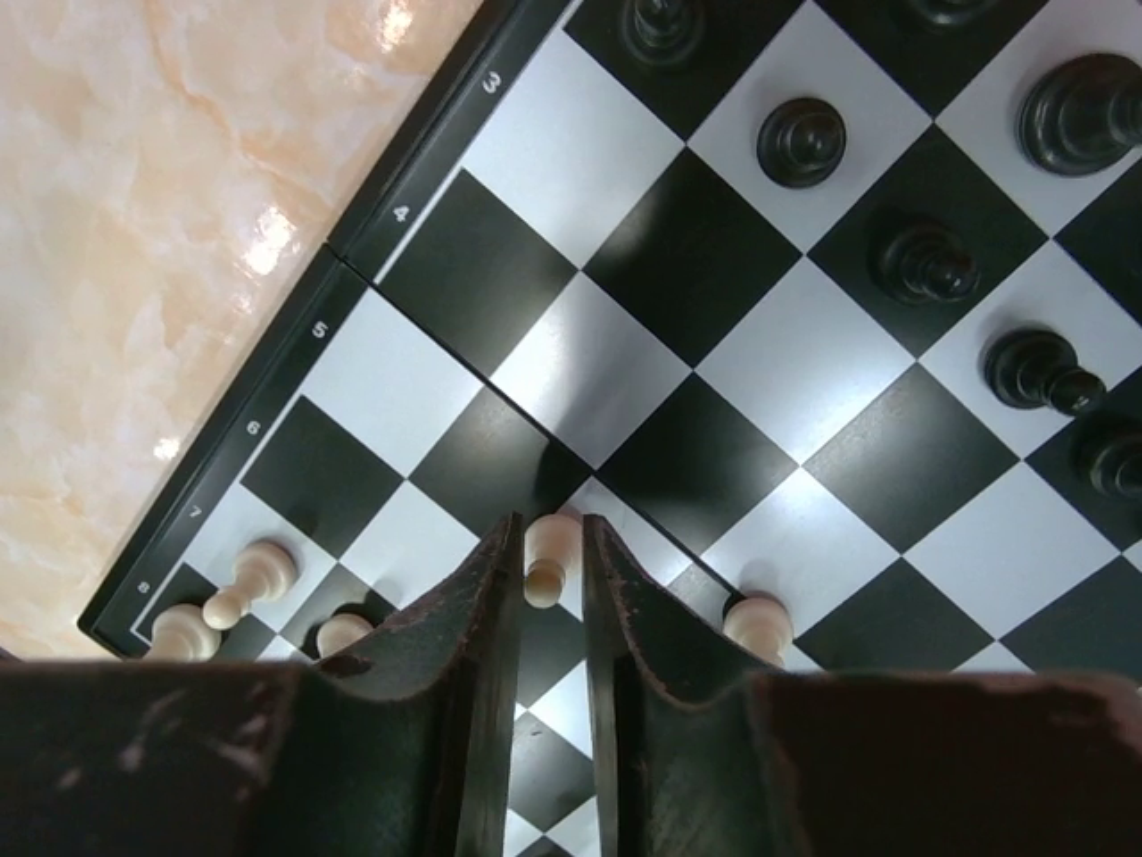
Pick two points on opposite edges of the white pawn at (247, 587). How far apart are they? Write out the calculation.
Actual size ≈ 2.4 cm
Endpoints: (210, 626), (284, 551)
Size in pixels = √((284 - 210)² + (626 - 551)²) = 105 px
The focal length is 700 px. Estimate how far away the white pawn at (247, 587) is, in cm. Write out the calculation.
Depth = focal length · actual size / size in pixels = 700 · 2.4 / 105 = 16.0 cm
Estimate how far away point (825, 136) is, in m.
0.121
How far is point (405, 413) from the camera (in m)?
0.161
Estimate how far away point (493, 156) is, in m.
0.139
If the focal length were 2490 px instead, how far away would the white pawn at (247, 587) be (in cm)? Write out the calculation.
Depth = focal length · actual size / size in pixels = 2490 · 2.4 / 105 = 56.9 cm
